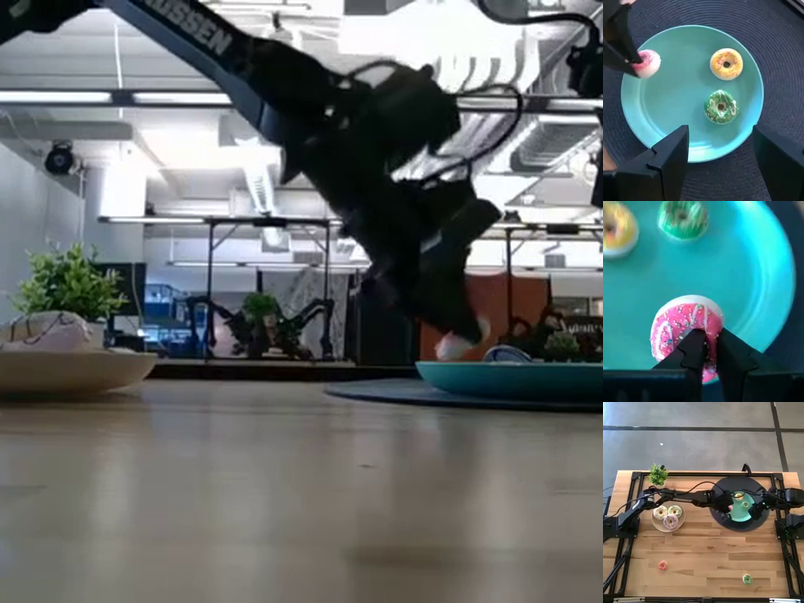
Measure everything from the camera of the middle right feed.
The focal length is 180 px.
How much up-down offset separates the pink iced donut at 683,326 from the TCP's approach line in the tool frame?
up by 1 cm
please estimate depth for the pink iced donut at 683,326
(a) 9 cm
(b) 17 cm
(a) 9 cm
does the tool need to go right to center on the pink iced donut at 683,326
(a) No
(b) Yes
(a) No
